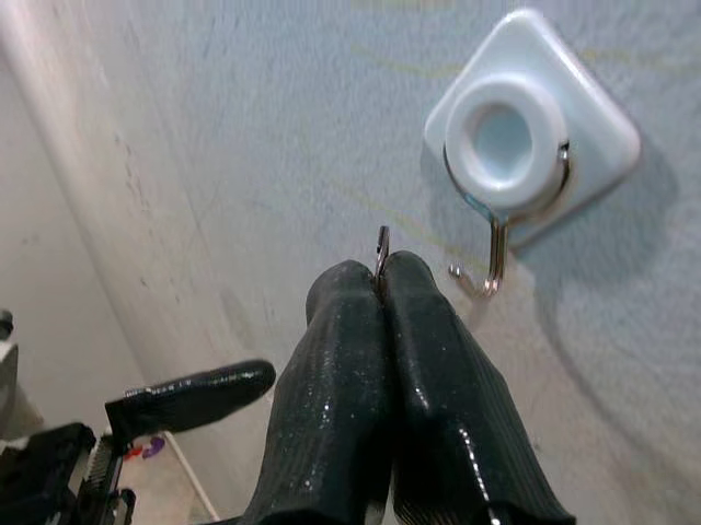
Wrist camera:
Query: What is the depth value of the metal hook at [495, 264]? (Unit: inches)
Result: 5.7 in or so.
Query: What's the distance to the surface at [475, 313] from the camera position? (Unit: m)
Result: Roughly 0.160 m from the viewpoint.
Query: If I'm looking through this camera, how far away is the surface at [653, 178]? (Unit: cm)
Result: 10.1 cm, roughly.
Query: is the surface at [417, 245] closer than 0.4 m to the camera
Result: yes
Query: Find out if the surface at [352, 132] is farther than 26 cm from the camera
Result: no
